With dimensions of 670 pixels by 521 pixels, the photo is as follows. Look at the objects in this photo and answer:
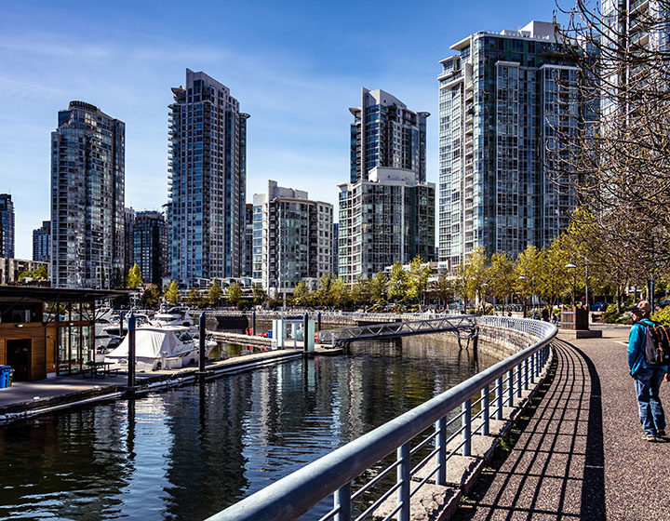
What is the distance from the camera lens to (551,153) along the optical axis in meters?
13.0

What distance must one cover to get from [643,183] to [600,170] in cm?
97

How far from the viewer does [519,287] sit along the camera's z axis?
68.0 meters

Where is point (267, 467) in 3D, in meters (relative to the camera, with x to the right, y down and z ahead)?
(-2.01, 6.16, 16.95)

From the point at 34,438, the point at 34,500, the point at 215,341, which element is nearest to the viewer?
the point at 34,500

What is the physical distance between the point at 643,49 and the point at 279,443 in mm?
16426

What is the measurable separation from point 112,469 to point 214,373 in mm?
18489

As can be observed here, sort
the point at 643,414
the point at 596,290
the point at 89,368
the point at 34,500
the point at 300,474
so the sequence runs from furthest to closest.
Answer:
the point at 596,290 → the point at 89,368 → the point at 34,500 → the point at 643,414 → the point at 300,474

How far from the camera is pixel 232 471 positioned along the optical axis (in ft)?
54.6

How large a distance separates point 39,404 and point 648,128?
23.3m

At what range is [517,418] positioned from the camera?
11.4 metres

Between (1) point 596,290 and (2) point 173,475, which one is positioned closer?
(2) point 173,475

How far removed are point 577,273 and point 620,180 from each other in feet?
166

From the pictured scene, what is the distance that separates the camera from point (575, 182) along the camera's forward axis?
1341 centimetres

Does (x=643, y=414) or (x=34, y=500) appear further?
(x=34, y=500)

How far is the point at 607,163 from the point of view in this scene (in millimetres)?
14461

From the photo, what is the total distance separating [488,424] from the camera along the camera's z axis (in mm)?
9391

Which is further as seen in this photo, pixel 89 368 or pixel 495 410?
pixel 89 368

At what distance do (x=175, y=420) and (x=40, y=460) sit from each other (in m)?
6.10

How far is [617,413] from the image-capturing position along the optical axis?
11.7 meters

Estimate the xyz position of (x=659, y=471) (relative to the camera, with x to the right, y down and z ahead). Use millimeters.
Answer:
(4323, 2810, 7594)

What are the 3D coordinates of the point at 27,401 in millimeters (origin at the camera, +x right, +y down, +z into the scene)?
(-12233, 5608, 22656)

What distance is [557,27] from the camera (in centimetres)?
873
